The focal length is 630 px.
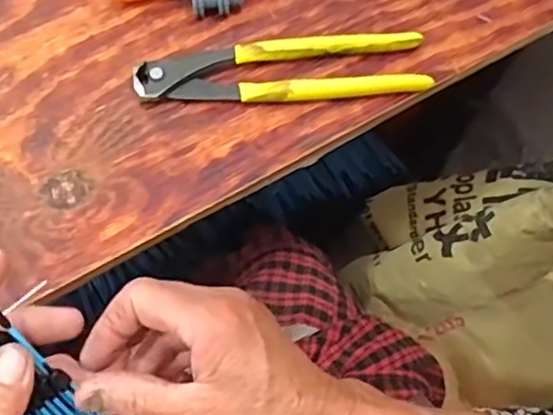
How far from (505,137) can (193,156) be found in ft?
2.913

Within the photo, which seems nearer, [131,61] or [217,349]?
[217,349]

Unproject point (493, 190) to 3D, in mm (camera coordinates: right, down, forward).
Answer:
(293, -23, 857)

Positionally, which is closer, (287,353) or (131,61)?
(287,353)

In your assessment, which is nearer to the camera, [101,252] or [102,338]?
[102,338]

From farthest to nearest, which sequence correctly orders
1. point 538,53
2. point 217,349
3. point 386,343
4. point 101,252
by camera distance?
point 538,53 > point 386,343 > point 101,252 > point 217,349

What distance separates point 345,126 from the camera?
1.452ft

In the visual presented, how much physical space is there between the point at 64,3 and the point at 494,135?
91.6cm

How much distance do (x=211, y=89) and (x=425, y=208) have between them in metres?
0.546

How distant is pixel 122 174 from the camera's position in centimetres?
41.8

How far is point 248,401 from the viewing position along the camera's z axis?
28.7 centimetres

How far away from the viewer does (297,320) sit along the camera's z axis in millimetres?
598

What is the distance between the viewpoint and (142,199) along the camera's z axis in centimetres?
41.2

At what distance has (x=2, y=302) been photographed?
0.377 metres

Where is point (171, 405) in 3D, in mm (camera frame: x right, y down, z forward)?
(-49, 92, 294)

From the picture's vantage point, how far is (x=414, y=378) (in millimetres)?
583

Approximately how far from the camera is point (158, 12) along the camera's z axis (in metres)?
0.473

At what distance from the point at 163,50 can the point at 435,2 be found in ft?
0.699

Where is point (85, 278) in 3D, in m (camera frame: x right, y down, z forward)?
(-0.120, 0.044, 0.395)

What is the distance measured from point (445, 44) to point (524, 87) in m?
0.698

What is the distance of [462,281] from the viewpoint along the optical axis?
0.766 metres

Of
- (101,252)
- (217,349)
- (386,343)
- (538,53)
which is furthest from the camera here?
(538,53)

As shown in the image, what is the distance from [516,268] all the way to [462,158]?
44.1 centimetres
